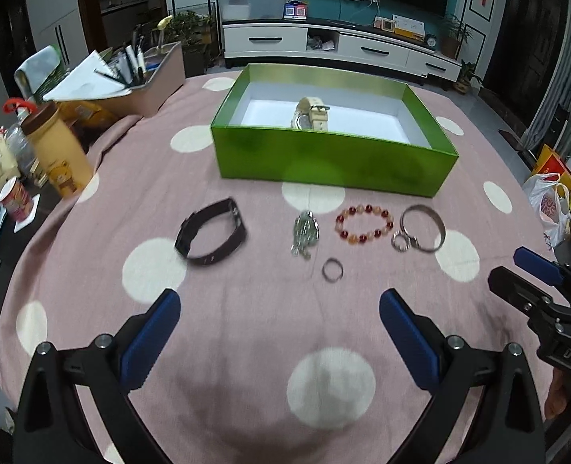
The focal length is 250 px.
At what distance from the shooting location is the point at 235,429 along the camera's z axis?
5.55 inches

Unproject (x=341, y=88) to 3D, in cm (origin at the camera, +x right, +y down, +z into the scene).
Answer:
(9.6, -24.0, 35.6)

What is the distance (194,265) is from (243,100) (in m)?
0.265

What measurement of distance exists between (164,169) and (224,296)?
7.60 inches

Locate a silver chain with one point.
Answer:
[305, 233]

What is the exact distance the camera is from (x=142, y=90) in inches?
12.49

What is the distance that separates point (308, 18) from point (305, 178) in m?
1.910

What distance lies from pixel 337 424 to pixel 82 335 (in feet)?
0.800

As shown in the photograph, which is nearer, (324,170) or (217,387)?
(217,387)

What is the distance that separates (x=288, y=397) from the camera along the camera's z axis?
15.9 cm

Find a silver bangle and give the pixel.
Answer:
(424, 227)

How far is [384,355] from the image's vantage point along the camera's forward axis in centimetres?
17.9

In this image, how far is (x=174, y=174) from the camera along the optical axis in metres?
0.283

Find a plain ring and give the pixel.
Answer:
[332,271]

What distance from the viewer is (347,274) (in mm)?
221

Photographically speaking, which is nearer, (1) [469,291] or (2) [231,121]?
(1) [469,291]

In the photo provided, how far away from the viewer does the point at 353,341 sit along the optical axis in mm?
187

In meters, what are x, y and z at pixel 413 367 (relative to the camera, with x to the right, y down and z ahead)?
(0.047, 0.050, 0.071)

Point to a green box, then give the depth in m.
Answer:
(331,159), 0.245 m

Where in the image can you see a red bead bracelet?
[365, 224]

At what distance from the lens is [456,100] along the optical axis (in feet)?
5.294

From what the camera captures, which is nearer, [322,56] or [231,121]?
[231,121]

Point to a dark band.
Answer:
(212,233)
